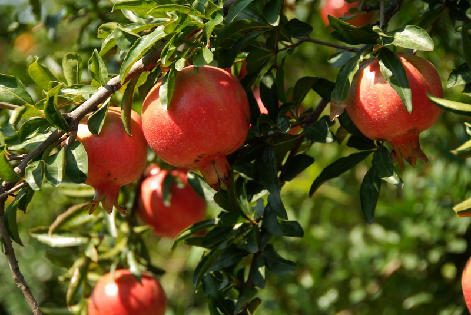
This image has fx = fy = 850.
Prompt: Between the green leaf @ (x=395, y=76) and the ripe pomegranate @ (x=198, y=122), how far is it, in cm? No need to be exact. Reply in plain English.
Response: The distance from the ripe pomegranate @ (x=198, y=122) to the green leaf @ (x=395, y=76) is 16 centimetres.

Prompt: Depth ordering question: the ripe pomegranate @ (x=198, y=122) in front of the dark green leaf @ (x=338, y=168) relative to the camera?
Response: Yes.

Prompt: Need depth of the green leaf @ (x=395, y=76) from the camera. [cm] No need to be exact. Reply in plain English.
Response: The camera's distance to the green leaf @ (x=395, y=76) comes out to 67 centimetres.

